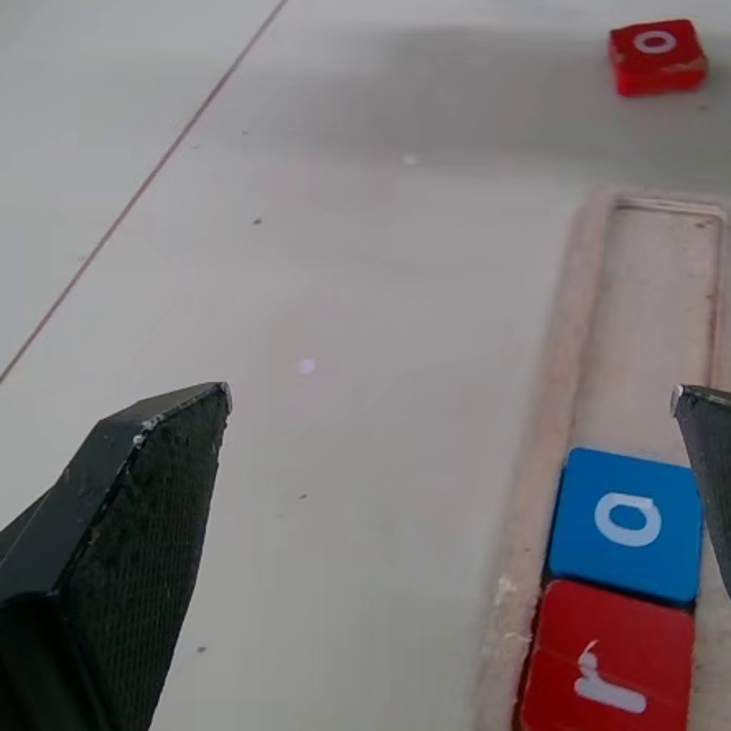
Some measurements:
Given a 2.9 in finger opening, is the blue block at [626, 534] narrow enough?
A: No
B: Yes
-> B
Tell me whether the blue block at [626, 534] needs to go down or up in the image to reach the red tile.
A: down
B: up
-> A
